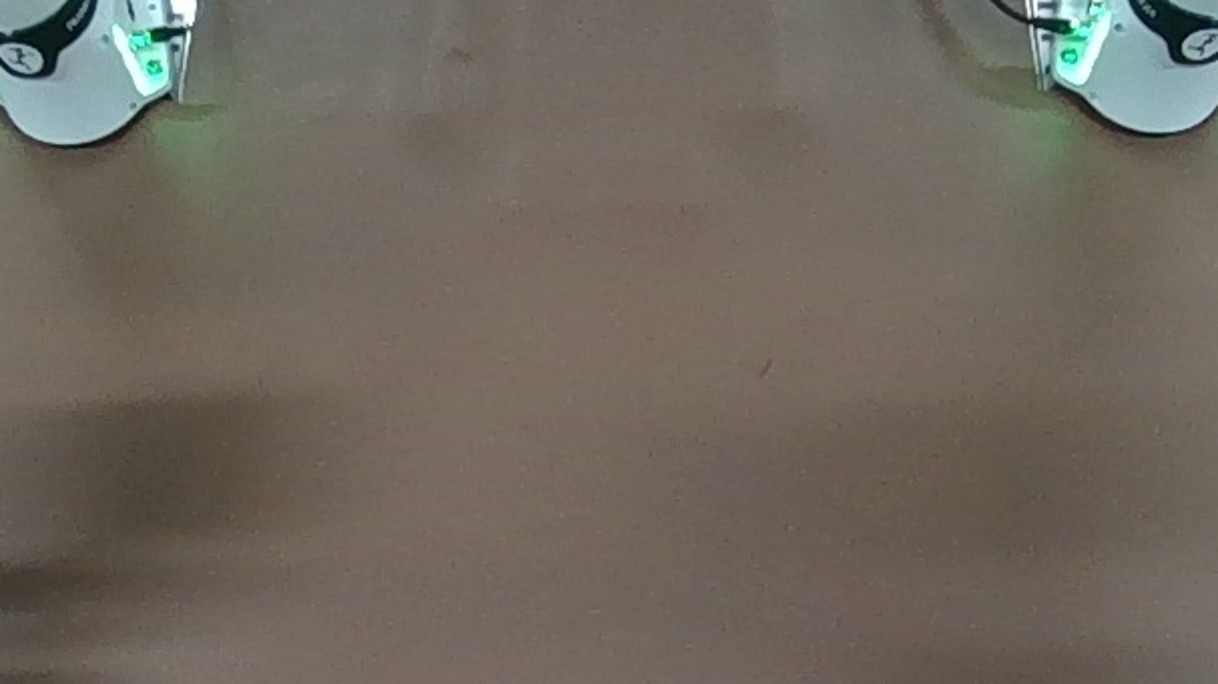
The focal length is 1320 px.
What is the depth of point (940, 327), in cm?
121.0
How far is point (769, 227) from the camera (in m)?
1.247
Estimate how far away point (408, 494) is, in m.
1.164
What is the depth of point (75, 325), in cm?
123.3
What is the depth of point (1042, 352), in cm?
119.6
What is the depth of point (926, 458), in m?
1.159
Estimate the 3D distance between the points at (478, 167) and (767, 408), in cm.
37.1
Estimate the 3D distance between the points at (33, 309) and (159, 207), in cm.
15.3
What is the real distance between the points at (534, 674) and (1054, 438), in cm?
50.2
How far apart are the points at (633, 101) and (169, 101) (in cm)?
45.9
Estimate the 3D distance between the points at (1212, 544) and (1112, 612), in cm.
11.3
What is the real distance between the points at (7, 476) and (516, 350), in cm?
46.7
